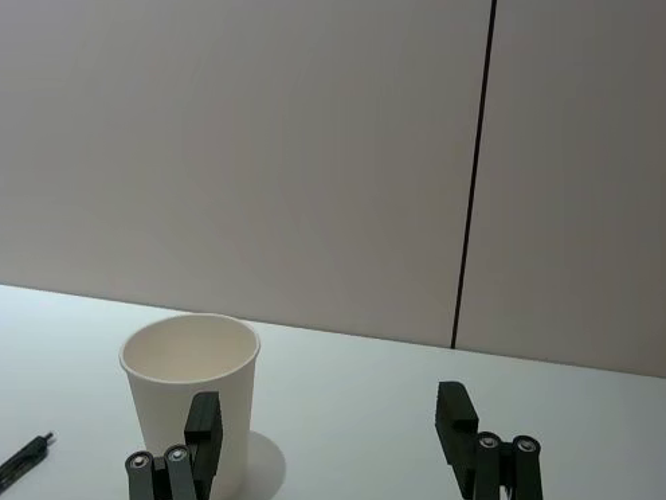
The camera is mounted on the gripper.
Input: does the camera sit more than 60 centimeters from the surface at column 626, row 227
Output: no
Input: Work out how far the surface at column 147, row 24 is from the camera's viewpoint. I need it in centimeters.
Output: 51.3 centimeters
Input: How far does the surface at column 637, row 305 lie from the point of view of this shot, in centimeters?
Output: 50.3 centimeters
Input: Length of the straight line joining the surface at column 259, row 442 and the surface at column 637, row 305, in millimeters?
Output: 368 millimeters
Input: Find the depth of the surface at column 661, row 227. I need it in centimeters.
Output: 47.2 centimeters
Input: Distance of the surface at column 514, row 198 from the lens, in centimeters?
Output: 49.5 centimeters
